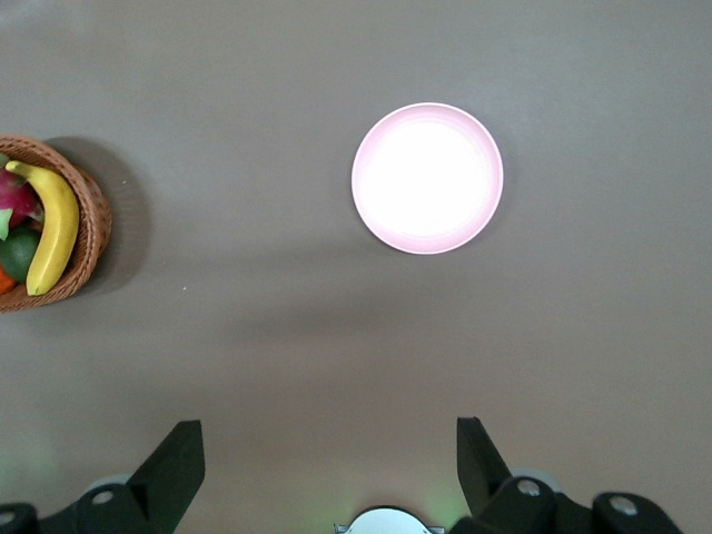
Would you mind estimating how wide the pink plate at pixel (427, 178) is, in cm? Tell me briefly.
To fit around the pink plate at pixel (427, 178), the fingers should spread 19.9 cm.
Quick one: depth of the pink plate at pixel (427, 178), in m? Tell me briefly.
Measured from the camera, the pink plate at pixel (427, 178) is 0.577 m away.
